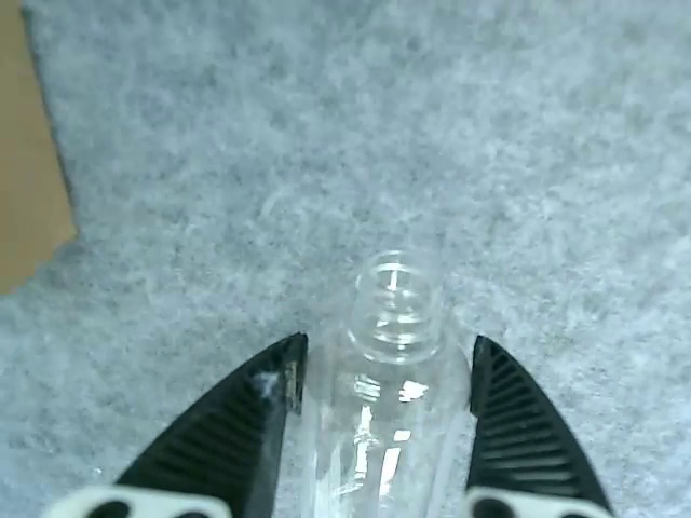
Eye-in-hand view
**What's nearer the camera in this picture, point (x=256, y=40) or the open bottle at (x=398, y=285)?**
point (x=256, y=40)

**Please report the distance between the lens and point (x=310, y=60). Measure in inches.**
4.1

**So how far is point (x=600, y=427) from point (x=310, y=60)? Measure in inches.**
5.4

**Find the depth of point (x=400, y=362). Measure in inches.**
5.3

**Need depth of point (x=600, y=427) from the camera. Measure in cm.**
15.2

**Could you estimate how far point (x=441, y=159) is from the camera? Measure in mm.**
112

